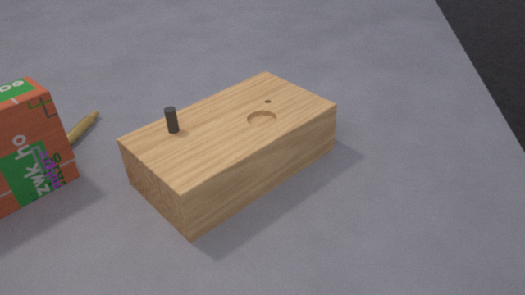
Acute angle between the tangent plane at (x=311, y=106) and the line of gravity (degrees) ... 90
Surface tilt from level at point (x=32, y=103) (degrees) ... 90
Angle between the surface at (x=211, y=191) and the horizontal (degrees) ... 90
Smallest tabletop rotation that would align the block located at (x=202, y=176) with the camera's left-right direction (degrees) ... 42
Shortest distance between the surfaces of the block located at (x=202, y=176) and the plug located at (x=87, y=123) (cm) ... 7
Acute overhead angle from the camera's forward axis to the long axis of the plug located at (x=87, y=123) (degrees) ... 15
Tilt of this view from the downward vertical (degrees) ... 53
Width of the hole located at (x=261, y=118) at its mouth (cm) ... 2
